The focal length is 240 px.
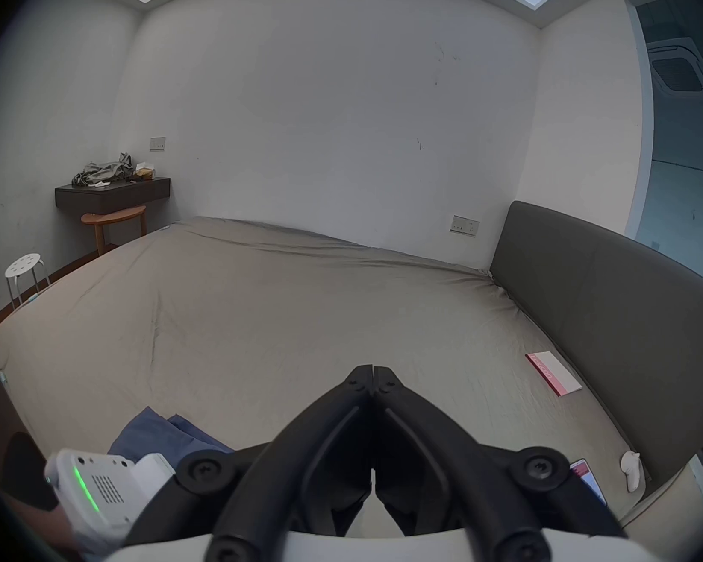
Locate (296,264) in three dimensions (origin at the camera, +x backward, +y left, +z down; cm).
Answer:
(-103.3, 23.6, -7.1)

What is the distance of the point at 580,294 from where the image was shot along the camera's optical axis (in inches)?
25.09

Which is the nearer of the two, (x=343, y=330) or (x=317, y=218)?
(x=343, y=330)

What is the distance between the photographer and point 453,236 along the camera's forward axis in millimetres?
1366

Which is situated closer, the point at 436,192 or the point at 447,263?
the point at 436,192

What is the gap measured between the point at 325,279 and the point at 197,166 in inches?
48.04

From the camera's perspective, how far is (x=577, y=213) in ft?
2.362

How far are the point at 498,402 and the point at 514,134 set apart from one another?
1447 mm

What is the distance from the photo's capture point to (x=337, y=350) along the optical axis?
60.7 centimetres

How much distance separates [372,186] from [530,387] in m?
1.201

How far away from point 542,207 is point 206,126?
2.011 m

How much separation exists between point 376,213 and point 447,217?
0.420m

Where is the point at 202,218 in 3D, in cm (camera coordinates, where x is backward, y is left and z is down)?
(-135.7, 96.9, -38.4)

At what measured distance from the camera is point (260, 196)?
1.352 m

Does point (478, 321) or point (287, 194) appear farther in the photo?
point (287, 194)

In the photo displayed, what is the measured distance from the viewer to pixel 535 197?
3.386ft

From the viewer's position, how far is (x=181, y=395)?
14.96 inches

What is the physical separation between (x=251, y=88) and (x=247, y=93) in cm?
4.2

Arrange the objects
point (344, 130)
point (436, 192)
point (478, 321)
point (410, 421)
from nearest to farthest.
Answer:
1. point (410, 421)
2. point (478, 321)
3. point (344, 130)
4. point (436, 192)

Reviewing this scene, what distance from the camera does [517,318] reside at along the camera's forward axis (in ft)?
3.012

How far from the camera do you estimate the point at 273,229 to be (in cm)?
138.1

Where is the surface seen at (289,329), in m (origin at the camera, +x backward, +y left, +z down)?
(-0.643, 0.169, 0.133)

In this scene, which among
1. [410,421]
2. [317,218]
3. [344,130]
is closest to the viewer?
[410,421]
